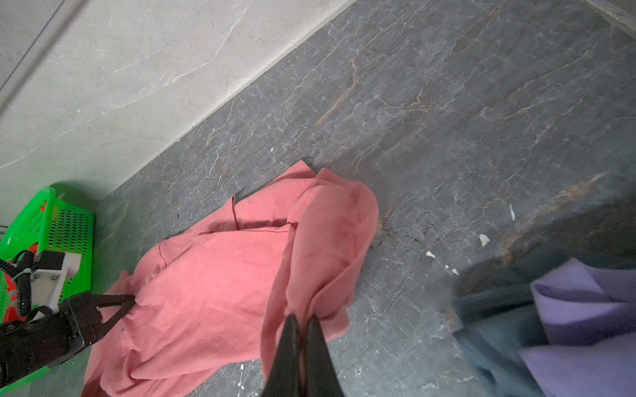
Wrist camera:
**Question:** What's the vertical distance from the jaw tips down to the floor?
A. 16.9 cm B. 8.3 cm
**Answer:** A. 16.9 cm

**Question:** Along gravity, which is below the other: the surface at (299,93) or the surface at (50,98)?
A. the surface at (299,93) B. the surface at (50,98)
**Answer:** A. the surface at (299,93)

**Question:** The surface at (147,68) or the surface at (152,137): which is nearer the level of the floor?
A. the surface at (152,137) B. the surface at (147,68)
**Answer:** A. the surface at (152,137)

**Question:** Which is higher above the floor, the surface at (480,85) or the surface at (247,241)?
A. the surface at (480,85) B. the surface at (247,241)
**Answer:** B. the surface at (247,241)

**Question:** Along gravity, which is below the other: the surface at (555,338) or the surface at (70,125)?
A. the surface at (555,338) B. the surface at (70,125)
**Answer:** A. the surface at (555,338)

